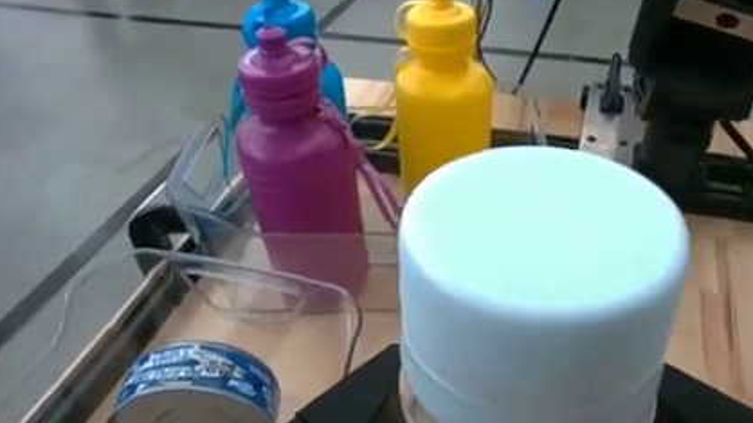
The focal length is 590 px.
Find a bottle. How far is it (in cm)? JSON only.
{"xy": [444, 85], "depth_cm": 40.3}
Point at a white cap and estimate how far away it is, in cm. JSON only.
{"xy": [544, 240], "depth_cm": 6.6}
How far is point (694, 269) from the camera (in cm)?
46.8
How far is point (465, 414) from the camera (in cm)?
6.8
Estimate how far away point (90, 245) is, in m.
1.789
